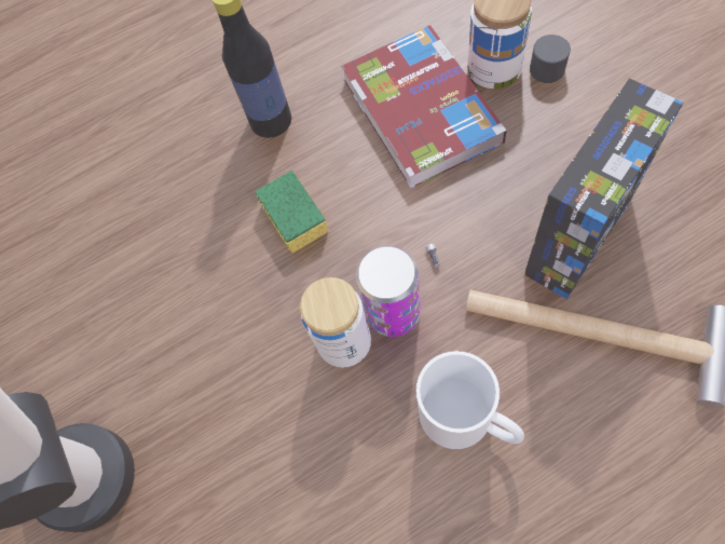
Operator: If I drew a straight line from the bottle near <252, 71> to the mug near <461, 402>, how long would it be in inches? A rough figure will do. Don't use digits.
Robot: eighteen inches
Operator: Estimate the camera's range to the book near <423, 106>. [inches] A rough figure will do. Don't use digits.
Robot: thirty-five inches
Operator: In this image, which is closer: the bottle near <252, 71> or the spot at <399, 280>?
Robot: the spot at <399, 280>
Operator: How far is the can near <390, 289> from me, looking through this camera in inches? A rough figure will do. Don't use digits.
Robot: twenty-eight inches
Operator: Compare the depth of the spot at <215, 166> and the mug near <461, 402>; which is closer to the camera?
Robot: the mug near <461, 402>
Operator: Say the depth of the spot at <264, 271>. [inches] A rough figure will do. Don't use digits.
Robot: thirty-four inches
